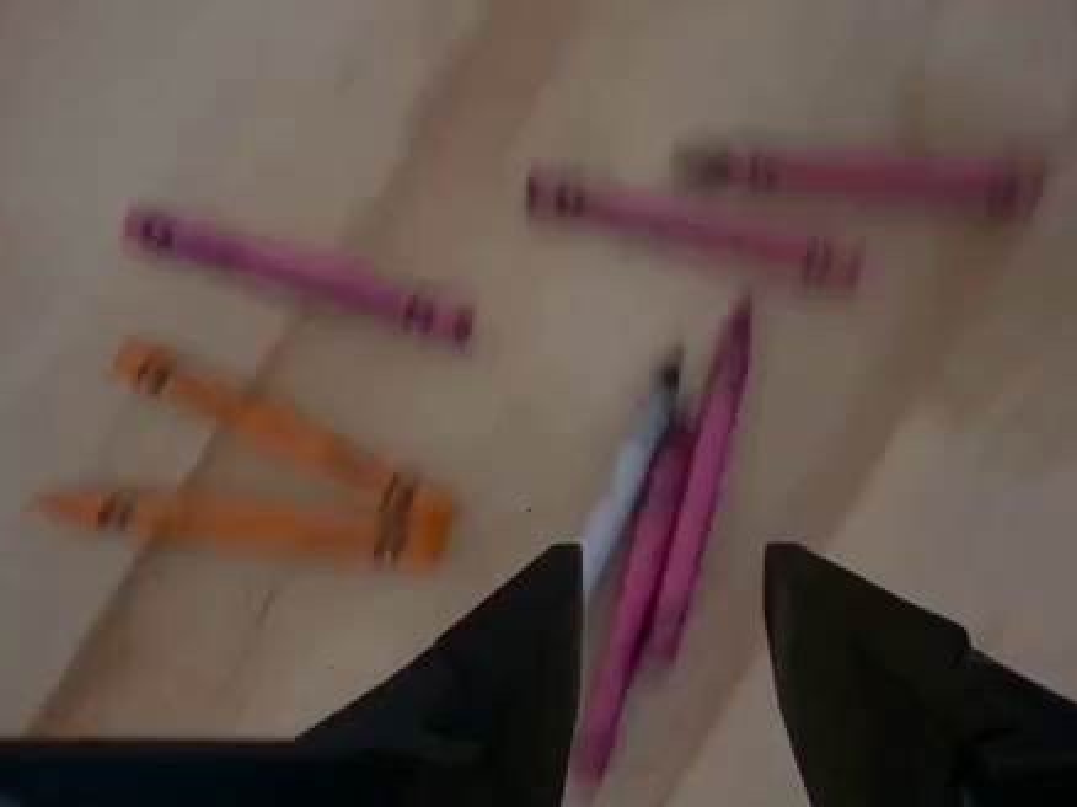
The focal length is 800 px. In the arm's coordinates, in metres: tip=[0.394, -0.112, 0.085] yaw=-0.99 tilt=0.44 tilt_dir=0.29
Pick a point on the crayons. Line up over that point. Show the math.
Crayons: at (660, 554)
Where the gripper would land: (612, 555)
Error right in the picture ≈ 0.011 m
Error up in the picture ≈ 0.000 m
Picture right, in the arm's axes = (cos(yaw), sin(yaw)) = (cos(-0.99), sin(-0.99)) = (0.549, -0.836)
Picture up, in the arm's axes = (-sin(yaw), cos(yaw)) = (0.836, 0.549)
Move = error right × picture right + error up × picture up = 0.011 × (0.549, -0.836) + 0.000 × (0.836, 0.549) = (0.006, -0.009) m
New position = tip + move = (0.394, -0.112) + (0.006, -0.009) = (0.400, -0.121) m
Distance to move = √(0.006² + (-0.009)²) = 0.011 m
Lined up to begin with (within 0.02 m)? 0.011 < 0.02, so yes
